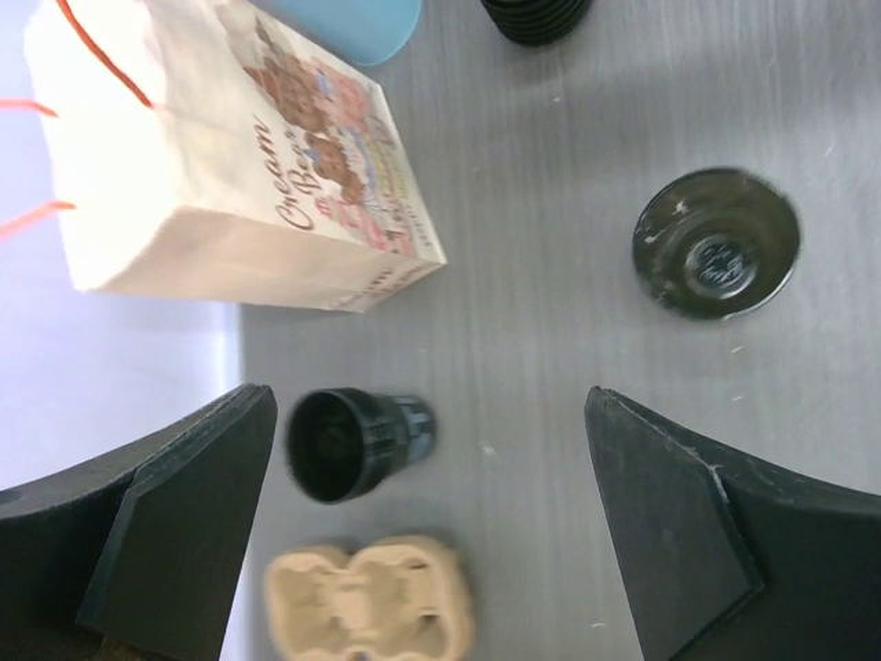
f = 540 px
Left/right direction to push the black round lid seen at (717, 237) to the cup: left.
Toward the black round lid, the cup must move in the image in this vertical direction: up.
